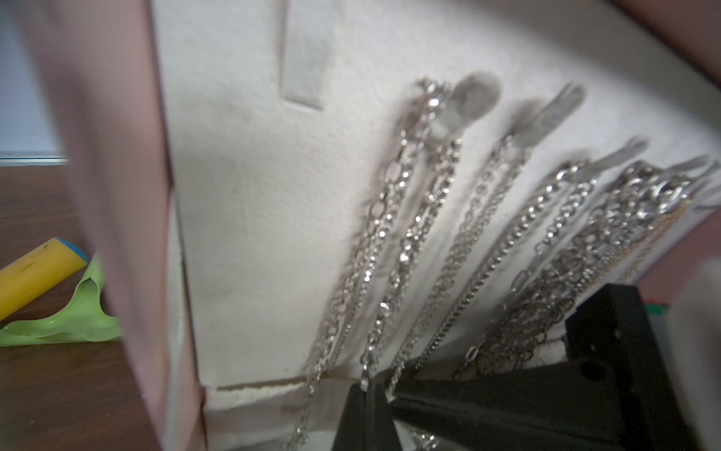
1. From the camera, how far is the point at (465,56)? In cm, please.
approx. 4.8 cm
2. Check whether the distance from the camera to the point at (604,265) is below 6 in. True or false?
true
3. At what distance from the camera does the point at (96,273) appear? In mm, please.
approx. 199 mm
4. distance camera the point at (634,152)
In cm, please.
approx. 7.2 cm
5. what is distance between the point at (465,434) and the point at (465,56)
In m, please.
approx. 0.105 m
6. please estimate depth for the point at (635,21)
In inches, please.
approx. 2.0 in
